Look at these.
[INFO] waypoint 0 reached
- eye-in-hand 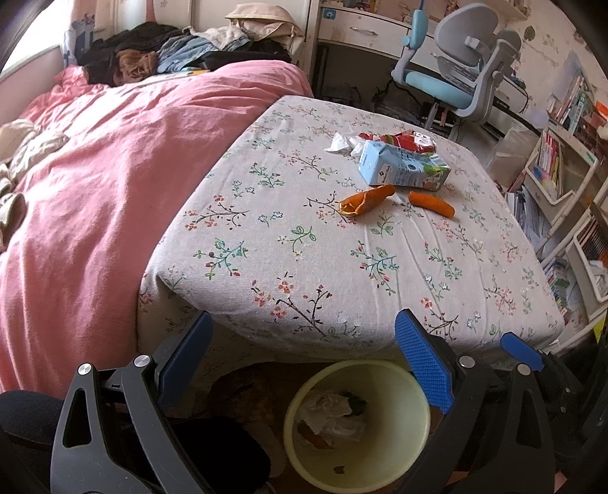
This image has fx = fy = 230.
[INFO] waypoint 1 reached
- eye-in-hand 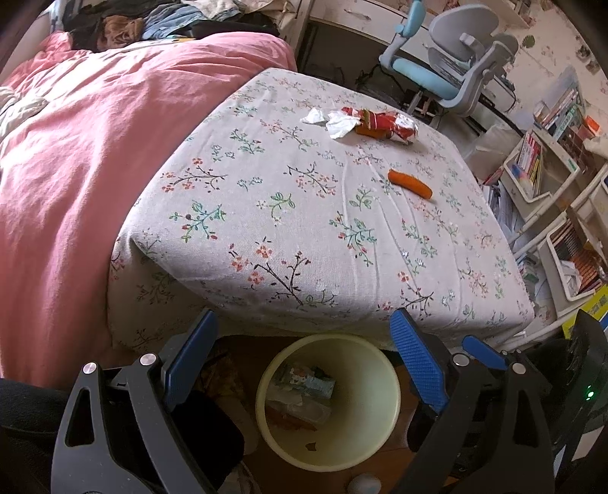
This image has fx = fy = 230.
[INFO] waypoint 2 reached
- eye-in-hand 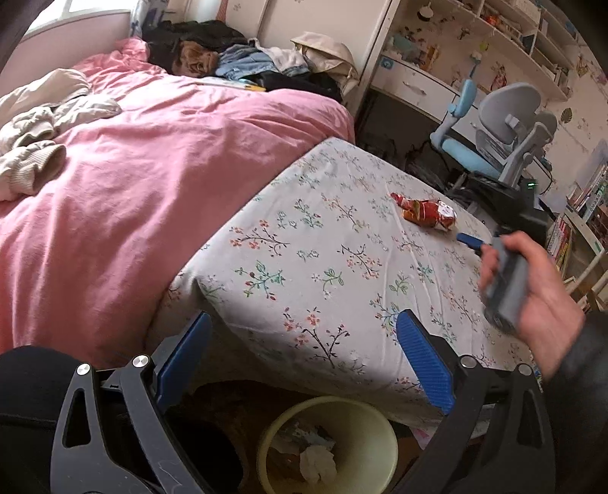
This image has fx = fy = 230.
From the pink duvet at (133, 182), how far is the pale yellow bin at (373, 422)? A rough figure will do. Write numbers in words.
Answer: Forty-eight centimetres
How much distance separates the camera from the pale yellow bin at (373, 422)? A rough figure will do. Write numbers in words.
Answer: Thirty centimetres
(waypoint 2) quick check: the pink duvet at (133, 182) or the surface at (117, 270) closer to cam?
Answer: The surface at (117, 270)
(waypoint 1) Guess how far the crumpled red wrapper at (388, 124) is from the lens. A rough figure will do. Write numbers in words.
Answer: Thirty-one centimetres
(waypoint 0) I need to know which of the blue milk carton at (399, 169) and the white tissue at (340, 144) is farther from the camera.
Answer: The white tissue
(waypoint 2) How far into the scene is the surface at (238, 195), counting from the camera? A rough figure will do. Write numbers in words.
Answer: Twenty-seven centimetres
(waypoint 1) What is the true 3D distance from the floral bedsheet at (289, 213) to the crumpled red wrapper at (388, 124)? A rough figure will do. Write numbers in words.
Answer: Twenty-four centimetres
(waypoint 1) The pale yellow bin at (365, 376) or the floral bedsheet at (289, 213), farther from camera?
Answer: The pale yellow bin
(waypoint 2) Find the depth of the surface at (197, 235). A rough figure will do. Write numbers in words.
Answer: Twenty-two centimetres
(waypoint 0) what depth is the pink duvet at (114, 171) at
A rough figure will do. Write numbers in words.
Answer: Twenty centimetres
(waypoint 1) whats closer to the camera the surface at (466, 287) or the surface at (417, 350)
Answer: The surface at (417, 350)
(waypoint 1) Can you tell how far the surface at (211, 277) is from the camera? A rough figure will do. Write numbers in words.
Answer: Sixteen centimetres
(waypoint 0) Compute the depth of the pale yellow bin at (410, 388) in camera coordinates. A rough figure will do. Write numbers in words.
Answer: Twenty-nine centimetres
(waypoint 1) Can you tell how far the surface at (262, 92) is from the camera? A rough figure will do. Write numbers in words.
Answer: Thirty-two centimetres
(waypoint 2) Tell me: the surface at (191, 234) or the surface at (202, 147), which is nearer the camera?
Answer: The surface at (191, 234)
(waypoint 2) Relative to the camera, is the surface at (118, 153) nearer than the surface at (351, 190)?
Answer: Yes
